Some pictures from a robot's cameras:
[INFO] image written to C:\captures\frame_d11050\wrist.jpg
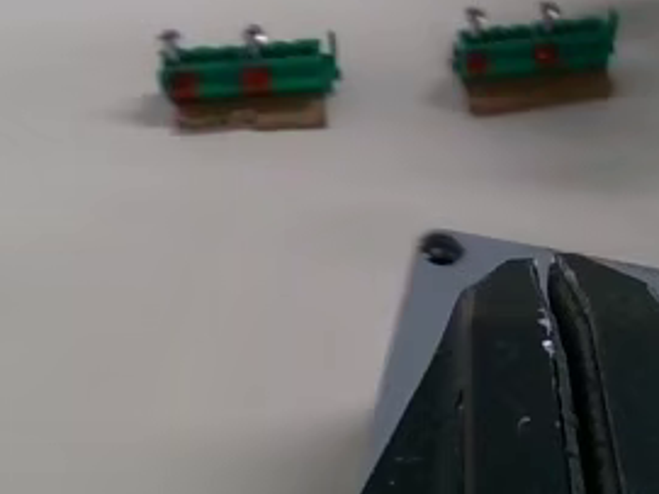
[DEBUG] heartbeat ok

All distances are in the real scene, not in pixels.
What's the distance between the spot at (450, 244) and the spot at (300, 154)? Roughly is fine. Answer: 10 centimetres
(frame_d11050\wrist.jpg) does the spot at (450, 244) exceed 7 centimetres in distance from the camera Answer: yes
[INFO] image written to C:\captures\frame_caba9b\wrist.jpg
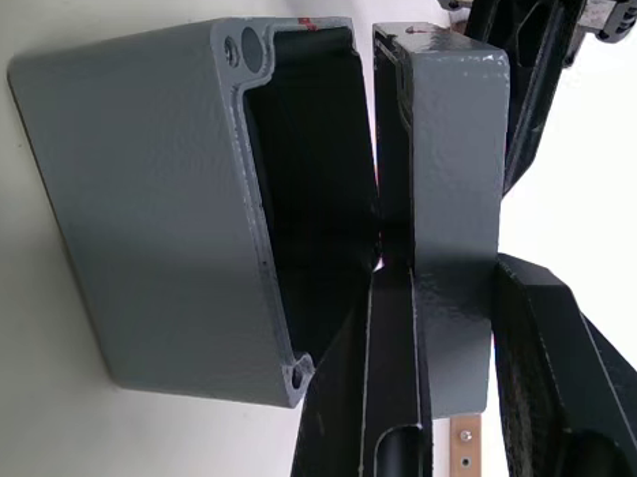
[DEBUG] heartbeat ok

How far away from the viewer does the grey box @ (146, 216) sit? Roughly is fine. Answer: 10 centimetres
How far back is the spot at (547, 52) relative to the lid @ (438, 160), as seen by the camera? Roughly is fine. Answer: 5 centimetres
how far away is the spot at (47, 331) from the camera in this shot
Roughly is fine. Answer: 10 centimetres
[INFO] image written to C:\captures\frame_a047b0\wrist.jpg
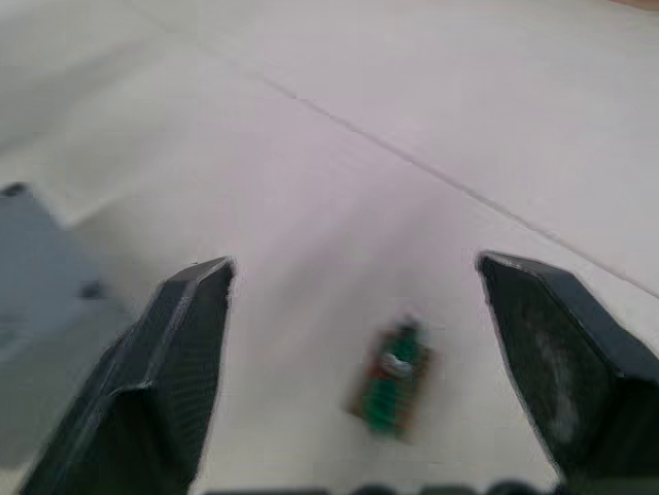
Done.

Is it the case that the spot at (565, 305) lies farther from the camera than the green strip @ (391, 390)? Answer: no
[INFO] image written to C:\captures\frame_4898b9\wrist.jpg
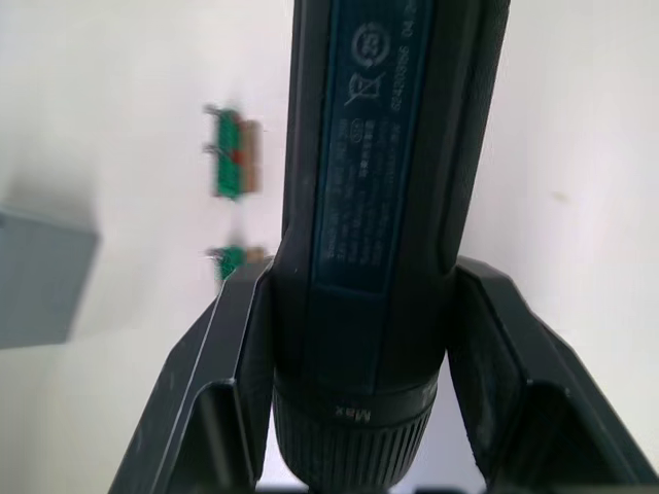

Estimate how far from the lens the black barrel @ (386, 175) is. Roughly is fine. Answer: 6 centimetres
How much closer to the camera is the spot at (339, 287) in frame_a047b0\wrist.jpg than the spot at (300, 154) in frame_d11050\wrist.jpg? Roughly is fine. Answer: 7 centimetres
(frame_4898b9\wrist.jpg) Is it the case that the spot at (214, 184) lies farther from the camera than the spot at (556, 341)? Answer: yes
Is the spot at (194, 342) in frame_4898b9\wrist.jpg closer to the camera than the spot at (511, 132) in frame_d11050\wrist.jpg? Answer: yes
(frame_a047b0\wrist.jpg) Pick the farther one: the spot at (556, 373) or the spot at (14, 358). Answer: the spot at (14, 358)
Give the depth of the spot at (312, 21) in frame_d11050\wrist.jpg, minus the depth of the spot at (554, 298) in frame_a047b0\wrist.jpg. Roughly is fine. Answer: 23 centimetres
